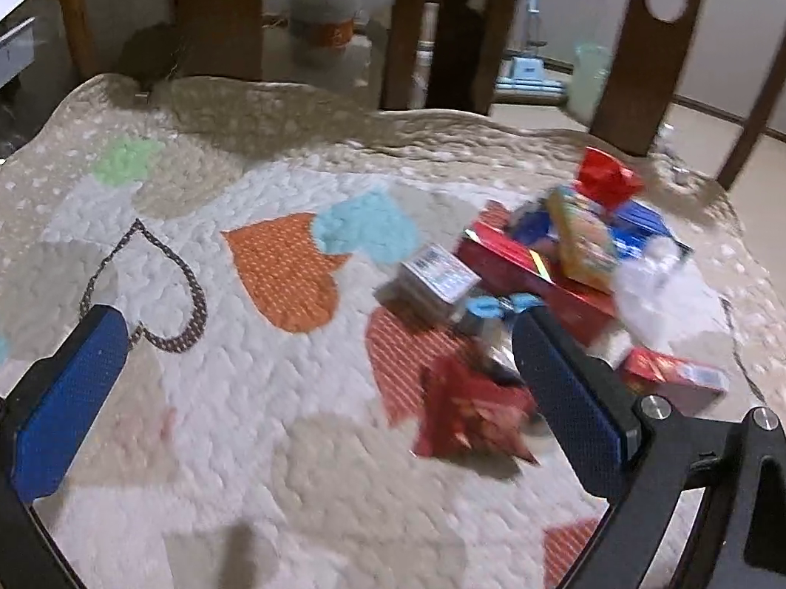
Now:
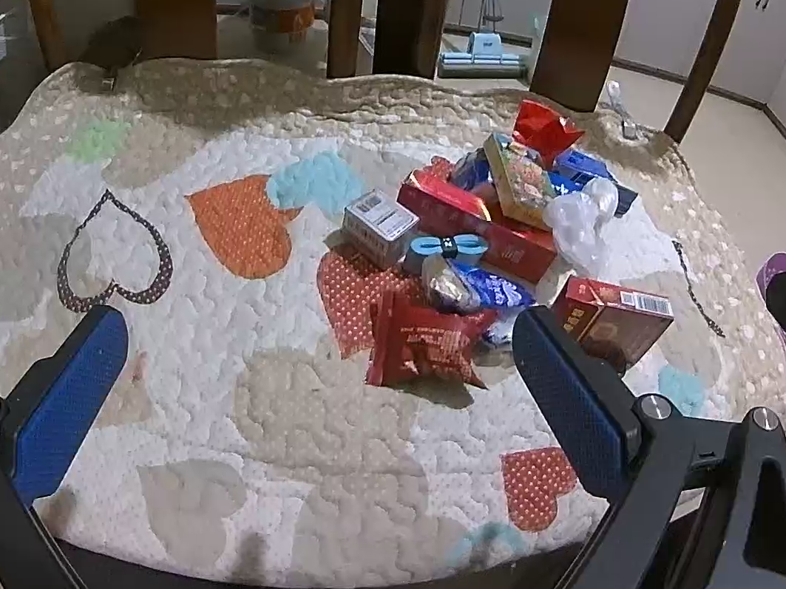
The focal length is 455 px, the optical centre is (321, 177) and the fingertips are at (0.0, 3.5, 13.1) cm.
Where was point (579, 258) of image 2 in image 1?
[639, 326]
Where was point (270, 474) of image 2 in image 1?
[305, 545]
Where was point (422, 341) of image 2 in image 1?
[478, 415]
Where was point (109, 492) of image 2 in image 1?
[131, 558]
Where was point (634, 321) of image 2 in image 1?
[687, 394]
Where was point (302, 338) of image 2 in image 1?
[347, 403]
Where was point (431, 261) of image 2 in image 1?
[490, 326]
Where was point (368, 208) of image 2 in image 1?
[426, 264]
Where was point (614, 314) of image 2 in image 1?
[671, 388]
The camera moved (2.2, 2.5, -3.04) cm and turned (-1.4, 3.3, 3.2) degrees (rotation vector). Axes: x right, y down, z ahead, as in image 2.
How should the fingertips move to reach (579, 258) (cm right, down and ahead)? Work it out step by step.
In image 1: (639, 326)
Lens distortion: too large to triangulate
Depth ≈ 28.5 cm
Right of the camera ≈ 18.5 cm
Down from the camera ≈ 5.8 cm
Offset = (right, down, depth) − fingertips = (18.5, 5.8, 28.5) − (0.0, 3.5, 13.1) = (18.5, 2.3, 15.4) cm
Between the fingers? no
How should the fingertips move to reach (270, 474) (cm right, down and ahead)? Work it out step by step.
In image 1: (305, 545)
Lens distortion: too large to triangulate
Depth ≈ 22.6 cm
Right of the camera ≈ -3.0 cm
Down from the camera ≈ 17.5 cm
Offset = (right, down, depth) − fingertips = (-3.0, 17.5, 22.6) − (0.0, 3.5, 13.1) = (-3.0, 14.0, 9.5) cm
Between the fingers? no
